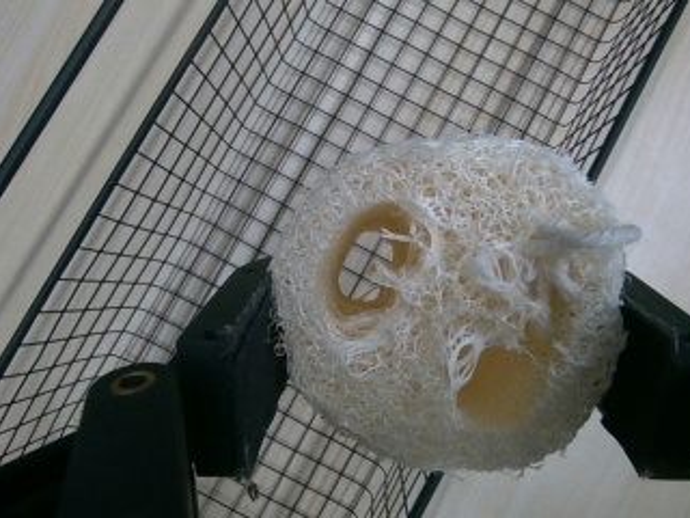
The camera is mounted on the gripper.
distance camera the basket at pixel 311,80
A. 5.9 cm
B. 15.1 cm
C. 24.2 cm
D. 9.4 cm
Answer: C
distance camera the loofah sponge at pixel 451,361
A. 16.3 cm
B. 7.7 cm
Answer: B
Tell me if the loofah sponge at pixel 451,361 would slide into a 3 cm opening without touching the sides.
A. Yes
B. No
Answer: B
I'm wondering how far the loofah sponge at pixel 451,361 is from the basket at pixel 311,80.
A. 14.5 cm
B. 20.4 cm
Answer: B
